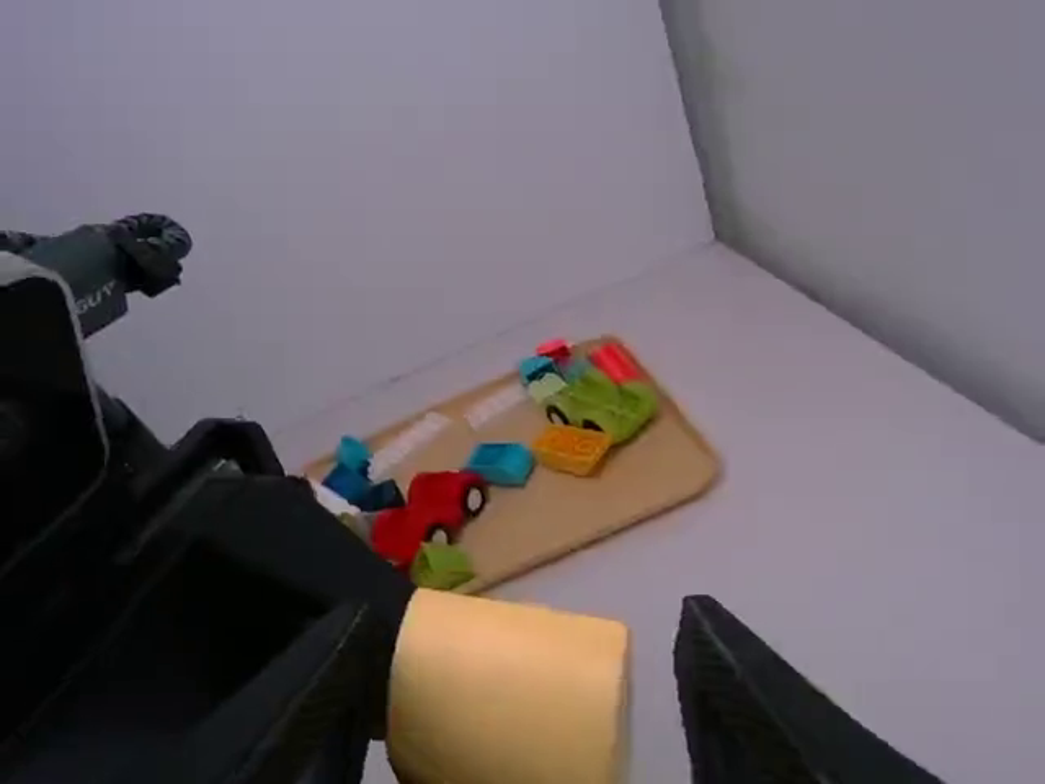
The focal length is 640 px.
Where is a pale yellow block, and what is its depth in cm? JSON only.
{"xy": [508, 696], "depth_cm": 8.1}
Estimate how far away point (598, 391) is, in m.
0.56
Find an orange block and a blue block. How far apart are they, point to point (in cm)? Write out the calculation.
Orange block: pixel (570, 449), depth: about 51.4 cm
Blue block: pixel (502, 464), depth: about 52.9 cm
Gap across the image: about 5.7 cm
Depth gap = 52.9 - 51.4 = 1.5 cm
Distance = sqrt(gap across the image^2 + depth gap^2) = sqrt(5.7^2 + 1.5^2) = 5.9 cm
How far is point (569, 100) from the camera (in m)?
0.68
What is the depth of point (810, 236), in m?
0.61
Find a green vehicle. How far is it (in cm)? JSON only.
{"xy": [601, 402], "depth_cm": 54.4}
